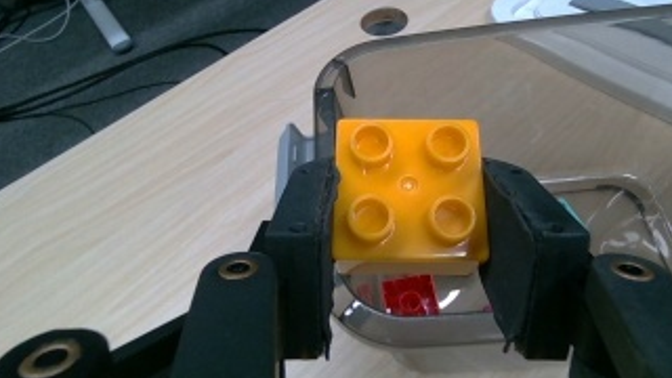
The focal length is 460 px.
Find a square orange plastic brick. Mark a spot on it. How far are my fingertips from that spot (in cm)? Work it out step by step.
Where the fingertips would meet: pixel (406, 204), depth ≈ 11.4 cm
Square orange plastic brick: pixel (408, 208), depth ≈ 9.9 cm
Ahead = object depth − fingertip depth = 9.9 − 11.4 = -1.5 cm
Right of the fingertips ≈ -0.1 cm
Down from the fingertips ≈ 0.0 cm
Straight-line distance = √(ahead² + right² + down²) = √((-1.5)² + (-0.1)² + 0.0²) = 1.5 cm
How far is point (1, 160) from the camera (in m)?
1.300
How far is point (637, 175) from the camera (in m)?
0.331
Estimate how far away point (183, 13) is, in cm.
165.0
